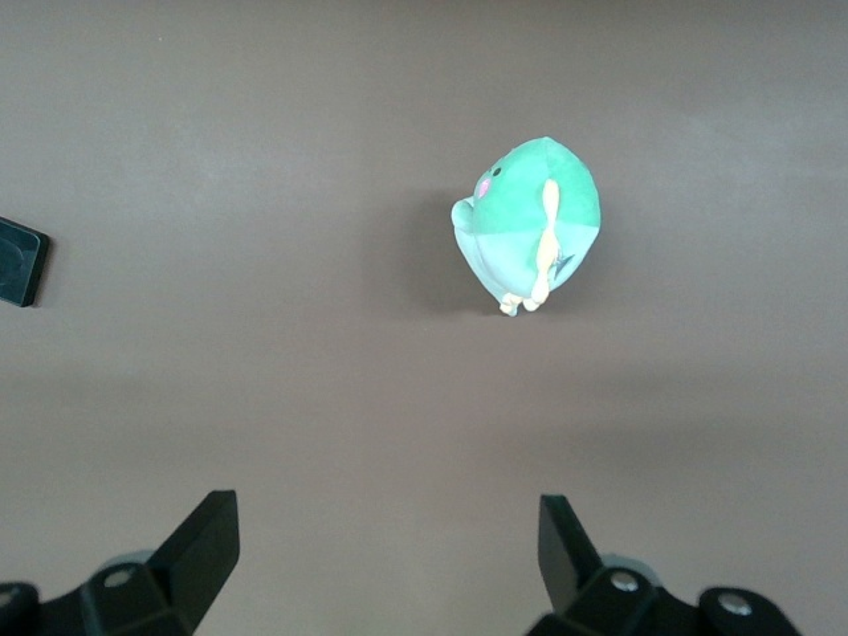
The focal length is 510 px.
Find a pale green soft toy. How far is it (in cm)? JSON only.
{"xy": [528, 225], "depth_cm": 39.5}
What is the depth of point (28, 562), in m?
0.616
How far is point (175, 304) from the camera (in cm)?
57.8
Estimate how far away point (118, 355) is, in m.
0.585
